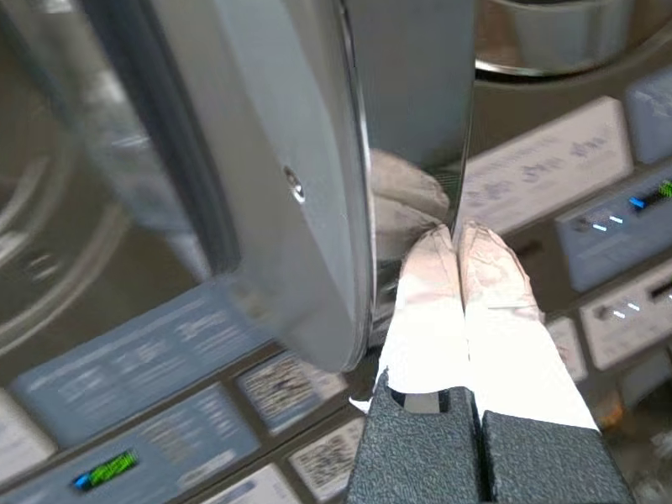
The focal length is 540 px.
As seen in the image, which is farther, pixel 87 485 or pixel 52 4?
pixel 87 485

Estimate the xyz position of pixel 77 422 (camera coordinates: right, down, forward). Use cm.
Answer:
(-26.3, 17.6, 59.2)

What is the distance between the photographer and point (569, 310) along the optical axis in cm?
65.6

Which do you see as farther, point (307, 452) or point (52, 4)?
point (307, 452)

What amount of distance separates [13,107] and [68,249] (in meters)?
0.13

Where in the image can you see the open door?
(272, 211)

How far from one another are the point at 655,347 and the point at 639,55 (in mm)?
403

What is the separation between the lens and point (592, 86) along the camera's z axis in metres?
0.57

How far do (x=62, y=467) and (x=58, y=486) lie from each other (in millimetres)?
25

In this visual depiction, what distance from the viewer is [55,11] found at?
478 millimetres

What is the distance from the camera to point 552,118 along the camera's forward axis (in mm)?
569

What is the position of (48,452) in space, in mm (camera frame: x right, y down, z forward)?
(-294, 207, 595)

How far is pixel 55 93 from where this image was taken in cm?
51.2

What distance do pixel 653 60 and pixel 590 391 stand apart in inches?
17.07

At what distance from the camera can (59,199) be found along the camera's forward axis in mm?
539

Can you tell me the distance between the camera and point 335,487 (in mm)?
707

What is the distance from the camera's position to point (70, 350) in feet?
1.86
